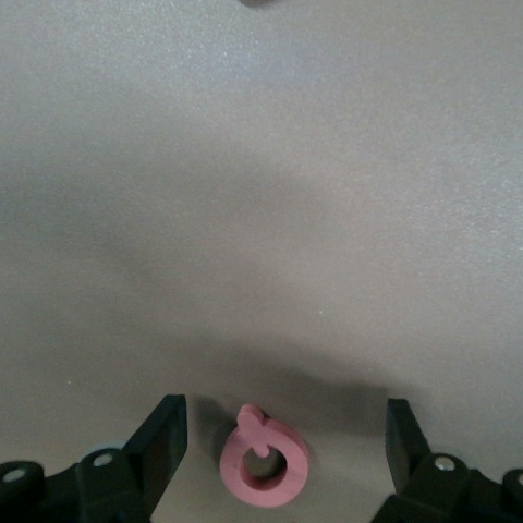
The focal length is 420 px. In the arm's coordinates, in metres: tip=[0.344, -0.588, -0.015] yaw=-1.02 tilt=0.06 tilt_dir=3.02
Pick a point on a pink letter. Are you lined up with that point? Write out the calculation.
Pink letter: pixel (264, 470)
Spot straight below the gripper: (286, 425)
Error right in the image ≈ -0.008 m
Error up in the image ≈ -0.014 m
Image right, in the arm's axes = (cos(yaw), sin(yaw)) = (cos(-1.02), sin(-1.02)) = (0.523, -0.852)
Image up, in the arm's axes = (-sin(yaw), cos(yaw)) = (0.852, 0.523)
Move = error right × image right + error up × image up = -0.008 × (0.523, -0.852) + (-0.014) × (0.852, 0.523) = (-0.016, -0.001) m
New position = tip + move = (0.344, -0.588) + (-0.016, -0.001) = (0.328, -0.589) m
Length of the move = √((-0.016)² + (-0.001)²) = 0.016 m
Lined up (within 0.02 m)? 0.016 < 0.02, so yes
